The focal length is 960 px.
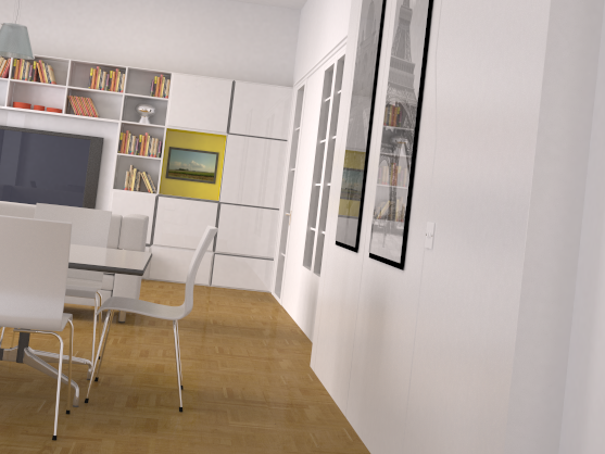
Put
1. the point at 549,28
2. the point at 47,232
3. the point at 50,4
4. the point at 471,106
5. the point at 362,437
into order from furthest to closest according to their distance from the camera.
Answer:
the point at 50,4 → the point at 362,437 → the point at 47,232 → the point at 471,106 → the point at 549,28

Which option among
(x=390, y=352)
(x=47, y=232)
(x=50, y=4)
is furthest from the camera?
(x=50, y=4)

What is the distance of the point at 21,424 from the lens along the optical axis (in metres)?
4.34

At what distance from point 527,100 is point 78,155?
30.1 ft

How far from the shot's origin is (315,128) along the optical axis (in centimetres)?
919

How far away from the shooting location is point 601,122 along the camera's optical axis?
278 centimetres

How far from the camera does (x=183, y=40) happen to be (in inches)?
462

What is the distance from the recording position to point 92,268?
4512 millimetres

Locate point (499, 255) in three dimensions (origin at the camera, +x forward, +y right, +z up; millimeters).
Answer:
(3052, 617, -89)

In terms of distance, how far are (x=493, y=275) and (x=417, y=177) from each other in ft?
3.94

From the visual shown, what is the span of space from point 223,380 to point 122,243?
83.0 inches

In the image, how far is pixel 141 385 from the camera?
18.0 feet

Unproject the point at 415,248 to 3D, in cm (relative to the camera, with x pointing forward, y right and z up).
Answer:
(414, 48, -9)

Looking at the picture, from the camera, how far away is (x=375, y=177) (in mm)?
5169

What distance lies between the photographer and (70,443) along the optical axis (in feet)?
13.5

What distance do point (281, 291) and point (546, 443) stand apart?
25.0 feet

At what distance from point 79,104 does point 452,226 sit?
8.44 m

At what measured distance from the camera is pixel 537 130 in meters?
2.83

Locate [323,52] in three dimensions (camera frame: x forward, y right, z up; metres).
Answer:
(9.26, 0.20, 1.69)

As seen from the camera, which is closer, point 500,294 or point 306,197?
point 500,294

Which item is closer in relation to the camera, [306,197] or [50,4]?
[306,197]

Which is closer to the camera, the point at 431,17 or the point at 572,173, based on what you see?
the point at 572,173

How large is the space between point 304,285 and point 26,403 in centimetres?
425
